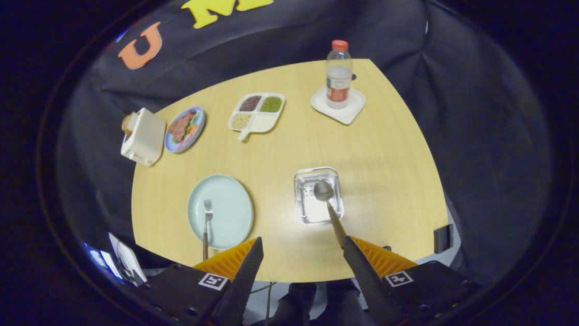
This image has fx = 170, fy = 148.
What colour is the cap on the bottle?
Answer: Red.
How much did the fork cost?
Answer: The photo can't tell us.
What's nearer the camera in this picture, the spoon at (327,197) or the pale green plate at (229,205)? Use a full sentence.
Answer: When the spoon at (327,197) and the pale green plate at (229,205) are compared by distance to the camera, the closer is the spoon.
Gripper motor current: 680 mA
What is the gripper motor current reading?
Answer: The gripper motor current is 680 mA.
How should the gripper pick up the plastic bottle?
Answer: Grip it gently around its sides and keep it upright so that it isn't crushed or tipped over.
